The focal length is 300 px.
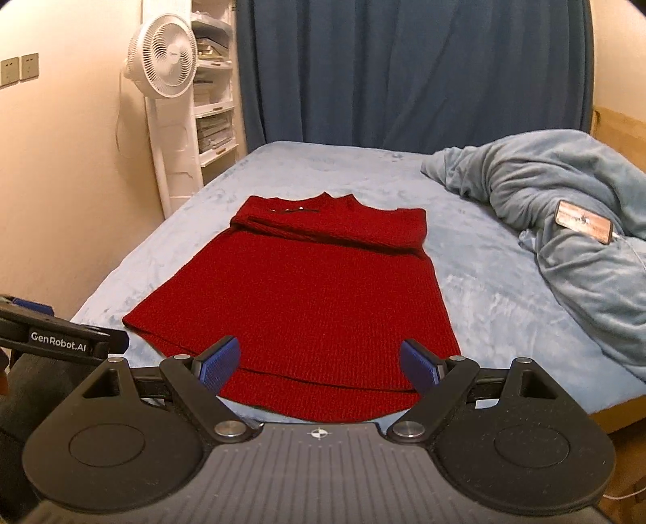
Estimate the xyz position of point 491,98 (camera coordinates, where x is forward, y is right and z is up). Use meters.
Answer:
(1.238, 0.911, 0.938)

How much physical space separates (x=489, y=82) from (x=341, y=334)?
1.584 meters

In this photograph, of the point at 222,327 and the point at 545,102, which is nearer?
the point at 222,327

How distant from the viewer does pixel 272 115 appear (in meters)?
1.510

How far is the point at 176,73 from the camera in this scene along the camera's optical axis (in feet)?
2.721

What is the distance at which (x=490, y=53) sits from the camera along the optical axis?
108.6cm

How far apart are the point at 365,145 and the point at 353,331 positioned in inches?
54.73

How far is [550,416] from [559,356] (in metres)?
0.521

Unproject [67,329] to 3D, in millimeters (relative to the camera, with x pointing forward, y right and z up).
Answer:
(122, -142, -32)

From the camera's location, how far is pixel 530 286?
567 mm

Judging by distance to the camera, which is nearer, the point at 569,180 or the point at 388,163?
the point at 569,180

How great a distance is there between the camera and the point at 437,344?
16.85 inches

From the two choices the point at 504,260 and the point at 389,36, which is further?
the point at 389,36

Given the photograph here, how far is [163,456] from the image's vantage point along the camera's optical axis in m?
0.044

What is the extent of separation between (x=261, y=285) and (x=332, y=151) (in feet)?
3.693

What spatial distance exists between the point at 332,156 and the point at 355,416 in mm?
1267

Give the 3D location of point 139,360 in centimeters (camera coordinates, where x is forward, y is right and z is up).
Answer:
(38.1, -27.4, -13.3)

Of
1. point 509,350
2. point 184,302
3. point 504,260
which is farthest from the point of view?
point 504,260

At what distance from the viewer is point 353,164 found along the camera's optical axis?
1.295 metres

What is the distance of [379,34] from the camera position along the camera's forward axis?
1177 millimetres

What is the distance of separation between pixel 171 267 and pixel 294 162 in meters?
0.880

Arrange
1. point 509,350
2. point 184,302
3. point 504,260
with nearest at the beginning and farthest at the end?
point 509,350, point 184,302, point 504,260

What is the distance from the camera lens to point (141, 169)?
3.794ft
